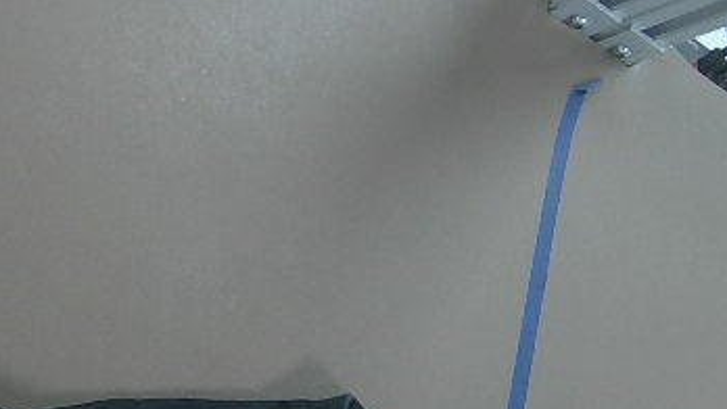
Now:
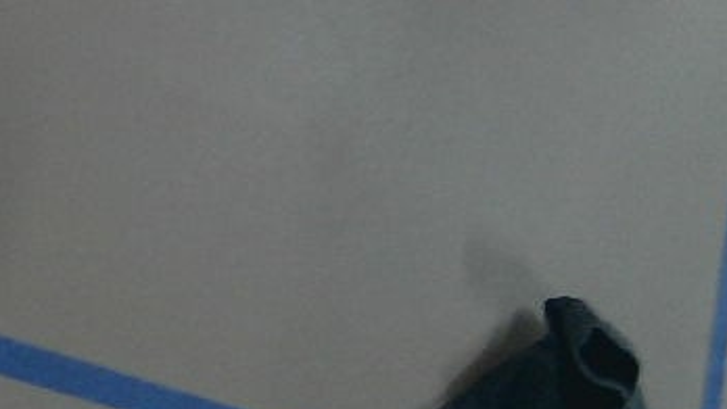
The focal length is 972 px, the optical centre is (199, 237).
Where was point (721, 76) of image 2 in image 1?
[490, 377]
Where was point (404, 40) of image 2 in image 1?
[190, 381]
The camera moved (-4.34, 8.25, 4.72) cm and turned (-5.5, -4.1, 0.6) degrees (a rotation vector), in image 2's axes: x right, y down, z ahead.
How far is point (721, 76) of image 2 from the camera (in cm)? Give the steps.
Match in image 1: (490, 377)
Lens distortion: small
Corrected for the turn = (490, 377) rotated by (5.5, 4.1, -0.6) degrees = (566, 282)
Disparity in y = 282 − 76 = 206 px
Pixels from centre = 282 − 237 = 45 px
Depth = (focal length × move down − pixels from centre × move ahead) / disparity = (972 × 8.25 − 45 × 4.72) / 206 = (8019 − 212.4) / 206 = 7806.6 / 206 = 37.9 cm
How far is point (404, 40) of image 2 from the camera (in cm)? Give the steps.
Match in image 1: (190, 381)
Lens distortion: small
Corrected for the turn = (190, 381) rotated by (5.5, 4.1, -0.6) degrees = (260, 287)
Disparity in y = 287 − 40 = 247 px
Pixels from centre = 287 − 237 = 50 px
Depth = (focal length × move down − pixels from centre × move ahead) / disparity = (972 × 8.25 − 50 × 4.72) / 247 = (8019 − 236) / 247 = 7783 / 247 = 31.5 cm
